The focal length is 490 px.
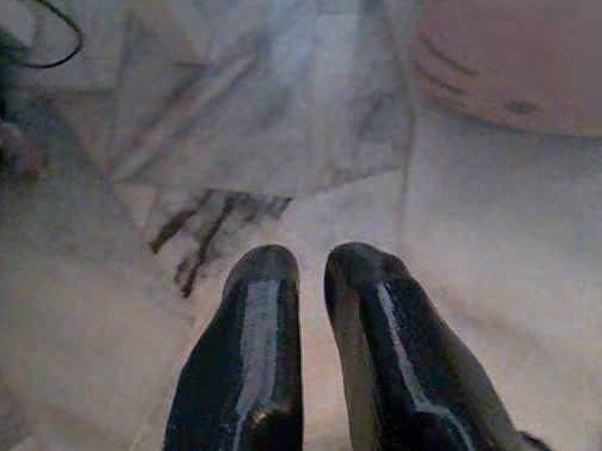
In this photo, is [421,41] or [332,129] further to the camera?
[332,129]

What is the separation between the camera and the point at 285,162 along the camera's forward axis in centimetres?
67.8

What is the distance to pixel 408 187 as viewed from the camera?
658 millimetres

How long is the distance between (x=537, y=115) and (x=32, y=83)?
0.714 metres

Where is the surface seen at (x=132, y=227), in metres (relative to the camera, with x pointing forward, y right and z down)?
(0.693, -0.243, 0.003)

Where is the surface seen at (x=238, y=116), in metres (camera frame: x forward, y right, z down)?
(0.693, -0.089, -0.155)

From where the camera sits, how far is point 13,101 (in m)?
0.749

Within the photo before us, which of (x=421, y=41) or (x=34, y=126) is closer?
(x=421, y=41)

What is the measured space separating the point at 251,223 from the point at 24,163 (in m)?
0.365

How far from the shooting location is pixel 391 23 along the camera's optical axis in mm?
691

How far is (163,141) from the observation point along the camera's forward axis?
70.2 centimetres

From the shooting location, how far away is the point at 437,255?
64.2cm

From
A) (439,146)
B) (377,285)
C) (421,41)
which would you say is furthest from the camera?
(439,146)

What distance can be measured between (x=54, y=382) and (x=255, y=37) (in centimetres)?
57.5

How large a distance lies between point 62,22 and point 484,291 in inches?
29.05

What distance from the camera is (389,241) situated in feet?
2.135

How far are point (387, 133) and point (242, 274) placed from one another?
61.6 centimetres

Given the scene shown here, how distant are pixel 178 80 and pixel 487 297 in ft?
1.710

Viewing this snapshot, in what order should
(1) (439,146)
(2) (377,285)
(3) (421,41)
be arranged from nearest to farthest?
(2) (377,285) < (3) (421,41) < (1) (439,146)

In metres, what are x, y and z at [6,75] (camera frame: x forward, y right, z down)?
(0.754, -0.467, -0.238)

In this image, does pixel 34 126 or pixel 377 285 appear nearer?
pixel 377 285

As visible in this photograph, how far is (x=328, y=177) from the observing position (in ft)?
2.198

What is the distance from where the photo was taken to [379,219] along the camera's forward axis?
656 millimetres
